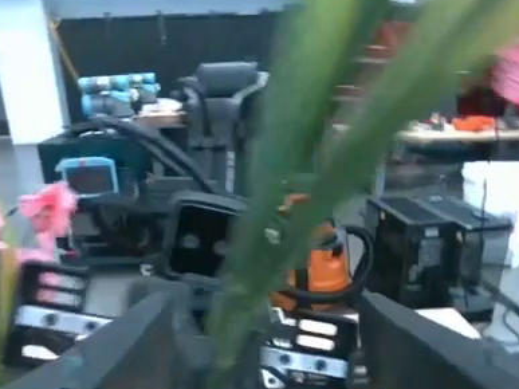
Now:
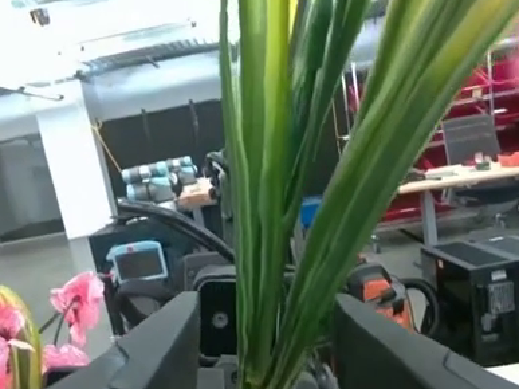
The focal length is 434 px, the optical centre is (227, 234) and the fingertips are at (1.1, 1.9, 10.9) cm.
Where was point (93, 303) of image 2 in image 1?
[63, 213]
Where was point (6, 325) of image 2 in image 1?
out of view
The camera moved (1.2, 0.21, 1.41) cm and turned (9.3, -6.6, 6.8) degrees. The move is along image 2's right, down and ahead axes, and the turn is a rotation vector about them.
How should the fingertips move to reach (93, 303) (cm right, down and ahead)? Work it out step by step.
In image 1: (63, 213)
Lens distortion: small
Without the rotation = (63, 213) rotated by (-9.3, 6.6, -6.8) degrees = (120, 299)
Shift in x = 120 - 93 = 27 px
Pixels from centre = 120 - 227 = -107 px
Depth = (focal length × move right - pixels from centre × move ahead) / shift = (434 × 1.2 - (-107) × 1.41) / 27 = (520.8 - (-150.87)) / 27 = 671.67 / 27 = 24.9 cm
Right of the camera = (x - centre x) × depth / focal length = (93 - 227) × 24.9 / 434 = -7.7 cm
Down from the camera = (y - centre y) × depth / focal length = (303 - 234) × 24.9 / 434 = 4.0 cm
From the fingertips = (right, down, depth) - fingertips = (-7.7, 4.0, 24.9) - (1.1, 1.9, 10.9) = (-8.8, 2.1, 14.0) cm
Between the fingers? no
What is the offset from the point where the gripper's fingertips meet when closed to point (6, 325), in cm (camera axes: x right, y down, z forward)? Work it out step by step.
In image 1: out of view, so can't triangulate
Depth by eye ≈ 20.0 cm
Right of the camera = (x - centre x) × depth / focal length = (6 - 227) × 20.0 / 434 = -10.2 cm
Down from the camera = (y - centre y) × depth / focal length = (325 - 234) × 20.0 / 434 = 4.2 cm
From the fingertips = (right, down, depth) - fingertips = (-10.2, 4.2, 20.0) - (1.1, 1.9, 10.9) = (-11.3, 2.3, 9.1) cm
Between the fingers? no
